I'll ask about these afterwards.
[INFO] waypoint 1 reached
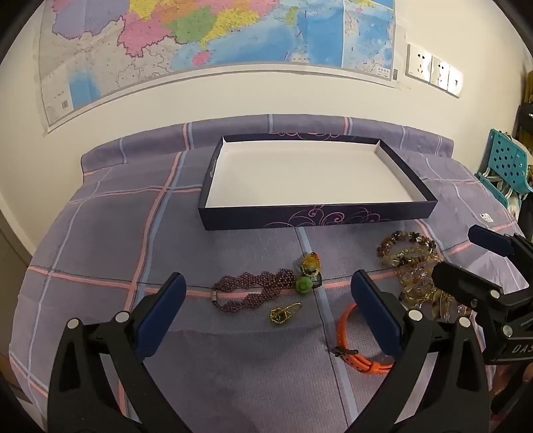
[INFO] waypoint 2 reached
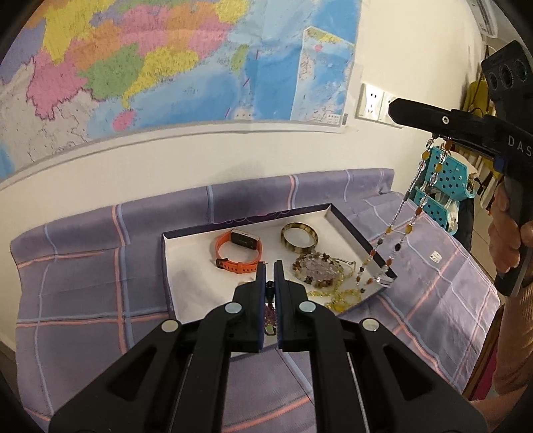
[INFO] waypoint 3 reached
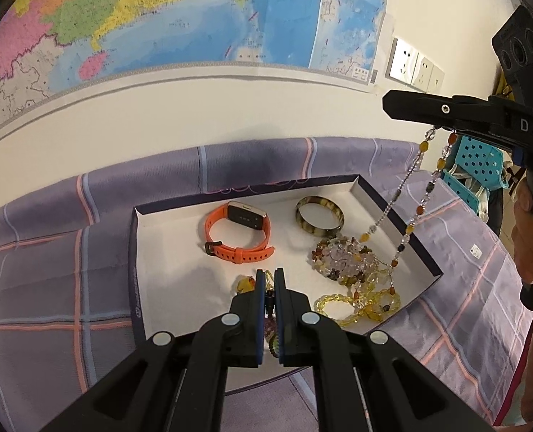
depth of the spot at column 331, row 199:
29.3 cm
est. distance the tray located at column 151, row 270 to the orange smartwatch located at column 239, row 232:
10.0 cm
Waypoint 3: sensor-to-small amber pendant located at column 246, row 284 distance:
18.2 cm
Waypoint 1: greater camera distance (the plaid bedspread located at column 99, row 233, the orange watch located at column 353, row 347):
The plaid bedspread
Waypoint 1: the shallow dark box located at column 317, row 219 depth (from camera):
21.1 cm
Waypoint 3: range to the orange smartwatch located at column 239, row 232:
23.3 cm
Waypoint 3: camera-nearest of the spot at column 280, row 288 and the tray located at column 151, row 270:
The spot at column 280, row 288
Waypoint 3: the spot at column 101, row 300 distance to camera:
15.2 cm
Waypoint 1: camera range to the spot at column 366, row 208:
20.2 cm
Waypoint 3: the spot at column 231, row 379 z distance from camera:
13.1 cm
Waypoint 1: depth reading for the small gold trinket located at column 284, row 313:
14.6 cm
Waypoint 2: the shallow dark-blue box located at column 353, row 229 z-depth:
33.2 cm
